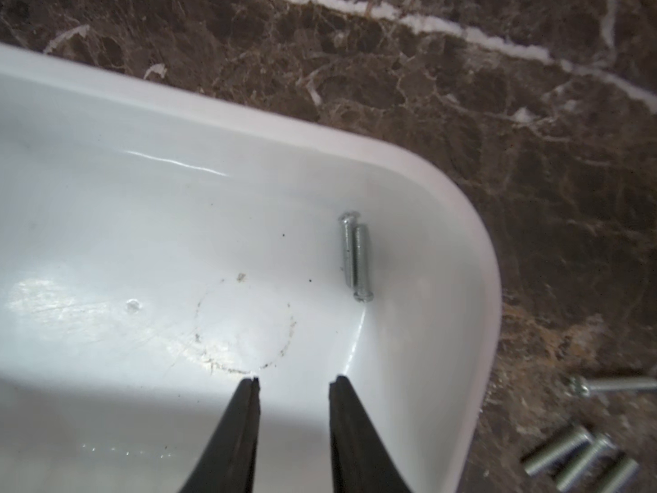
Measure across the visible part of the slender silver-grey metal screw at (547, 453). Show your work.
Real size: about 3.3 cm
Edge pixels: (523, 468), (587, 430)
Size in pixels = sqrt((587 - 523)^2 + (468 - 430)^2) = 74 px
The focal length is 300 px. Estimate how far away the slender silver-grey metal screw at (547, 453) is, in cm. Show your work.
Distance = focal length * real size / size in pixels = 300 * 3.3 / 74 = 13.4 cm
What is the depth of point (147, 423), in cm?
14.9
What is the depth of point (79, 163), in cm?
14.6
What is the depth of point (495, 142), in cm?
13.8
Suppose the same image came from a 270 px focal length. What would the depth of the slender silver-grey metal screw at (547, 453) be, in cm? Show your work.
Distance = focal length * real size / size in pixels = 270 * 3.3 / 74 = 12.0 cm
